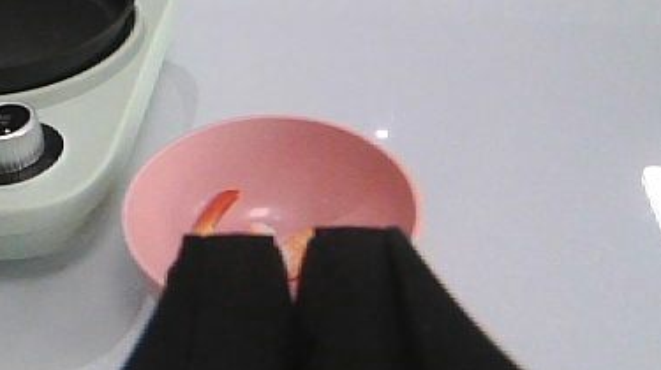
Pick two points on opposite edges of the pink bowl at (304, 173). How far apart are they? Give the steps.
Real size ≈ 12.8 cm
Edge pixels: (124, 217), (395, 162)
Apparent size = √((395 − 124)² + (217 − 162)²) = 277 px
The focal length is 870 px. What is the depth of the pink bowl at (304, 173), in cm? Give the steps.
Depth = focal length × real size ÷ apparent size = 870 × 12.8 ÷ 277 = 40.2 cm
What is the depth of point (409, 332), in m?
0.089
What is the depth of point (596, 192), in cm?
47.7
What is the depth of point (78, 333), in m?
0.397
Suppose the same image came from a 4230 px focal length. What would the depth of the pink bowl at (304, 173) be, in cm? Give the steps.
Depth = focal length × real size ÷ apparent size = 4230 × 12.8 ÷ 277 = 195.5 cm
